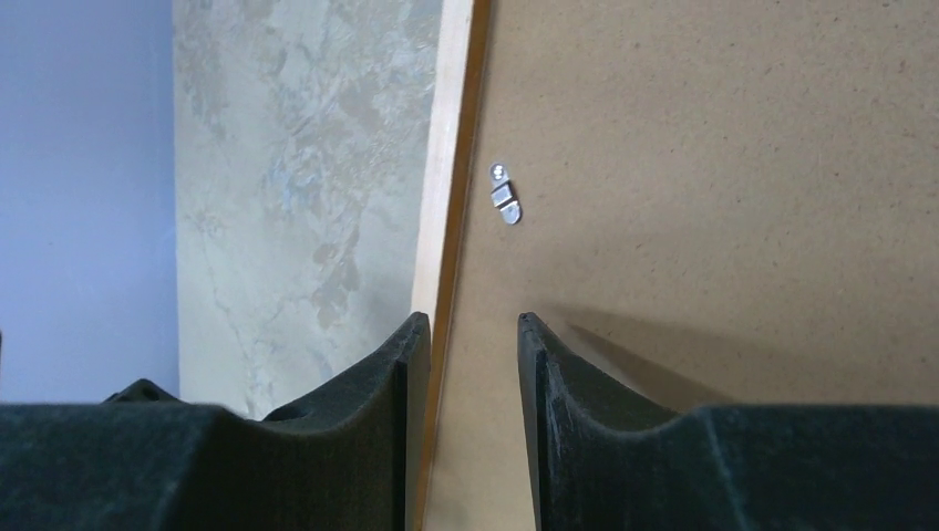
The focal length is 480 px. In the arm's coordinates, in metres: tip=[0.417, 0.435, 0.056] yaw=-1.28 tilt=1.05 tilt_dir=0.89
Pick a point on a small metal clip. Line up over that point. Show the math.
Small metal clip: pixel (503, 193)
Spot straight below the gripper: (541, 308)
Gap right in the picture ≈ -0.012 m
Gap up in the picture ≈ 0.042 m
Picture right, in the arm's axes = (cos(yaw), sin(yaw)) = (cos(-1.28), sin(-1.28)) = (0.287, -0.958)
Picture up, in the arm's axes = (-sin(yaw), cos(yaw)) = (0.958, 0.287)
Move = gap right · picture right + gap up · picture up = -0.012 · (0.287, -0.958) + 0.042 · (0.958, 0.287) = (0.037, 0.024) m
New position = tip + move = (0.417, 0.435) + (0.037, 0.024) = (0.454, 0.459) m
Distance to move = √(0.037² + 0.024²) = 0.044 m
Already lined up (within 0.02 m)? 0.044 ≥ 0.02, so no
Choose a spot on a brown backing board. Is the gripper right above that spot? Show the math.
Brown backing board: pixel (709, 129)
Spot straight below the gripper: (541, 308)
Gap right in the picture ≈ 0.056 m
Gap up in the picture ≈ 0.056 m
Picture right, in the arm's axes = (cos(yaw), sin(yaw)) = (cos(-1.28), sin(-1.28)) = (0.287, -0.958)
Picture up, in the arm's axes = (-sin(yaw), cos(yaw)) = (0.958, 0.287)
Move = gap right · picture right + gap up · picture up = 0.056 · (0.287, -0.958) + 0.056 · (0.958, 0.287) = (0.070, -0.038) m
New position = tip + move = (0.417, 0.435) + (0.070, -0.038) = (0.487, 0.397) m
Distance to move = √(0.070² + (-0.038)²) = 0.080 m
Lined up (within 0.02 m)? 0.080 ≥ 0.02, so no
